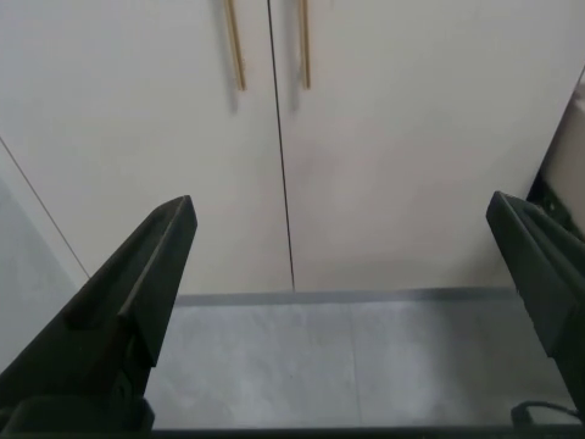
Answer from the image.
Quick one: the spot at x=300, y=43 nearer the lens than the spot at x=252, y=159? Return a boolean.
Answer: true
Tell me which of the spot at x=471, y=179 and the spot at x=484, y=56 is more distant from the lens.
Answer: spot at x=471, y=179
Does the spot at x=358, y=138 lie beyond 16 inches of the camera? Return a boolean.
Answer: true
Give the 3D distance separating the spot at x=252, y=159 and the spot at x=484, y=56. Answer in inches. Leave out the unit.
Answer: 13.6
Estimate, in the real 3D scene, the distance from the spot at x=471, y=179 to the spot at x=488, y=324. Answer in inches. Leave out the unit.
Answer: 16.1
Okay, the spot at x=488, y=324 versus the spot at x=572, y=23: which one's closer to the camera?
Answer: spot at x=572, y=23
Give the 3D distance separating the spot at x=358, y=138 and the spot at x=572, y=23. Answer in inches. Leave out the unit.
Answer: 11.7
